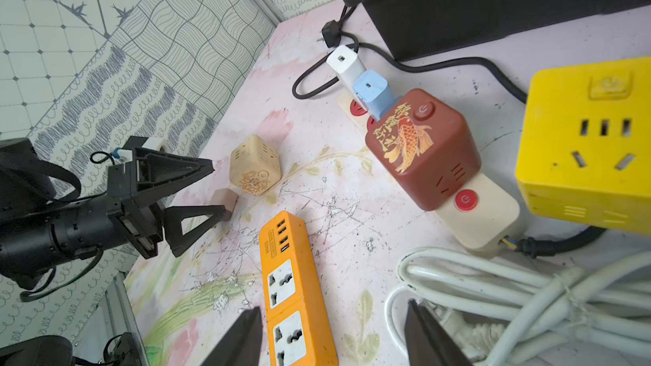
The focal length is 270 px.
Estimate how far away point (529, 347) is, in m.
0.155
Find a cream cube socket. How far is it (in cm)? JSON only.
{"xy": [255, 163], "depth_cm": 37.1}
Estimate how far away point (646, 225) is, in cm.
12.4
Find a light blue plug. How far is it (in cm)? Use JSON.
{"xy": [369, 88], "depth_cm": 25.9}
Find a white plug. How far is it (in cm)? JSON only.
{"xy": [343, 59], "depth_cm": 28.7}
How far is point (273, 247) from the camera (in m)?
0.300
